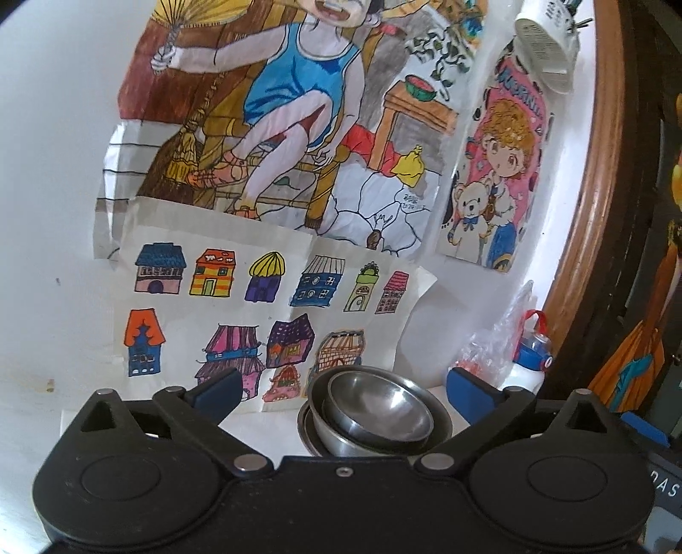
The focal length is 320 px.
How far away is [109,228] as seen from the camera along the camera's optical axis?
0.22 metres

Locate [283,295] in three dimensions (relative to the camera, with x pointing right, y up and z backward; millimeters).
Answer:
(-65, -3, -336)

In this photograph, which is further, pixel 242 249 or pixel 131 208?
pixel 242 249

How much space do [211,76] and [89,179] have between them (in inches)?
5.37

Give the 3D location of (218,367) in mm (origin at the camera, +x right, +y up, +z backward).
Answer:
(-140, -83, -330)

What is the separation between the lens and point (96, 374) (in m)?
0.25

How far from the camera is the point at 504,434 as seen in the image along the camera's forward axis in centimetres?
7.0

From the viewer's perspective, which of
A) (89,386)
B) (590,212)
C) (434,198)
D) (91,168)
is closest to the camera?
(91,168)

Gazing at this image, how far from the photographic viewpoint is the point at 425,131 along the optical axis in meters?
0.35

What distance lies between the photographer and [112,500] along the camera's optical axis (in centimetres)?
3.8

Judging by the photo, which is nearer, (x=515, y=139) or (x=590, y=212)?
(x=515, y=139)

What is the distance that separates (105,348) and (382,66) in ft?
1.37

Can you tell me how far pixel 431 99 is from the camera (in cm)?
33.3

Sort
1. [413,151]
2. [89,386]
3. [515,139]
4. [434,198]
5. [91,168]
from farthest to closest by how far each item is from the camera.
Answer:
[515,139], [434,198], [413,151], [89,386], [91,168]

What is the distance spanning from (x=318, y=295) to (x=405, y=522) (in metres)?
0.33

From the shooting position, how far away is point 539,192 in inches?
21.46

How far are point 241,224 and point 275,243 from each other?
41 millimetres

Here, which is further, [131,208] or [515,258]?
[515,258]

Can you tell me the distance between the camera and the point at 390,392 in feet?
1.26

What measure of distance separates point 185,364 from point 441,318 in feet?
1.28

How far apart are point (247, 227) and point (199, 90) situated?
13.9 centimetres

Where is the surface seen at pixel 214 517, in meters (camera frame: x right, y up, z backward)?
(-0.022, -0.039, -0.042)

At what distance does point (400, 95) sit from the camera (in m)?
0.31
